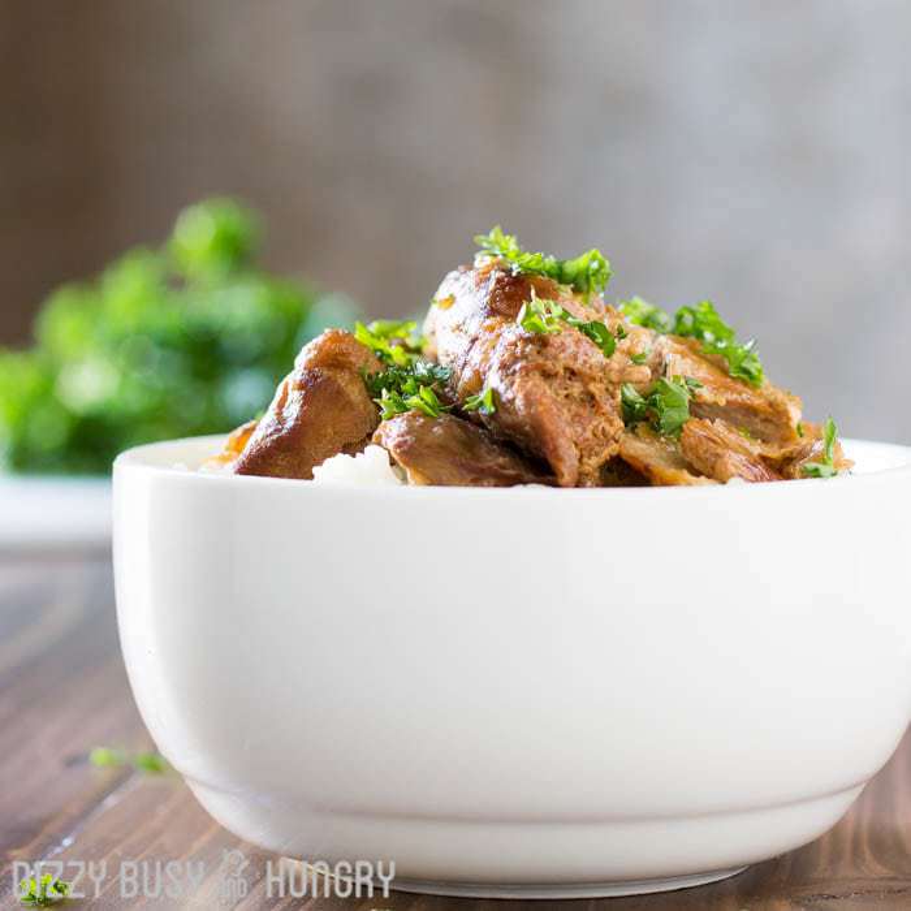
**What distance is there between the spot at (339, 341) and the chopped parsley garnish seen at (547, 264) in inches?**
1.6 in

**how far between the browned meat chunk seen at (534, 367) and the spot at (562, 457)
In inches, please.**
Straight line: 0.6 in.

**I want to know how far the spot at (225, 617) is from the spot at (624, 448). In inches, please.**
Looks like 2.9 in.

**The browned meat chunk seen at (534, 367) closer than 10 in to the lens?**
no

